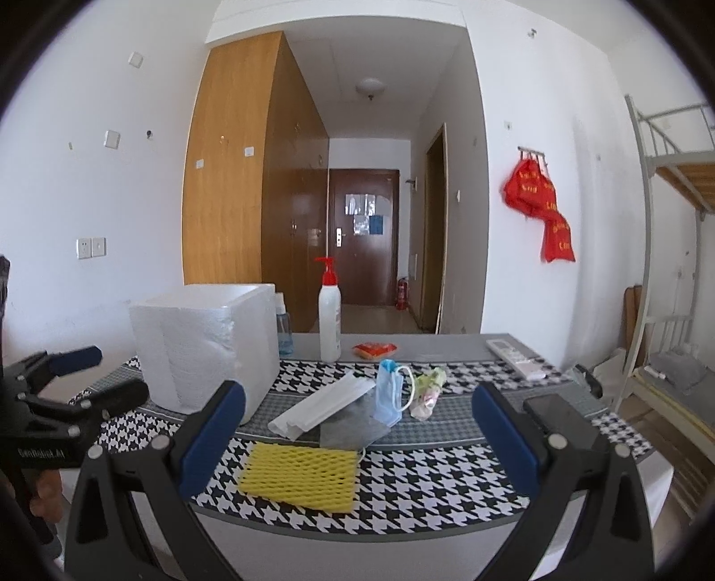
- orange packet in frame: Yes
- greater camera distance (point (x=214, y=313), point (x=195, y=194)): point (x=195, y=194)
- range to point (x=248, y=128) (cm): 131
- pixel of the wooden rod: No wooden rod in this image
